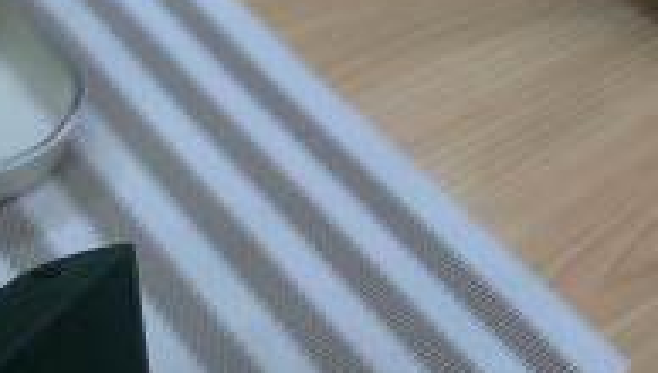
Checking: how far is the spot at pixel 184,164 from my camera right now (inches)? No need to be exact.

~9 in.

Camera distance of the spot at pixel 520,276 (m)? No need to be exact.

~0.21 m.

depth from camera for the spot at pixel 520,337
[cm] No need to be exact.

~20 cm.

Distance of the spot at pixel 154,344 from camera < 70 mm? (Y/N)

N.

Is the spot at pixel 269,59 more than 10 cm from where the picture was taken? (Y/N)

Y.

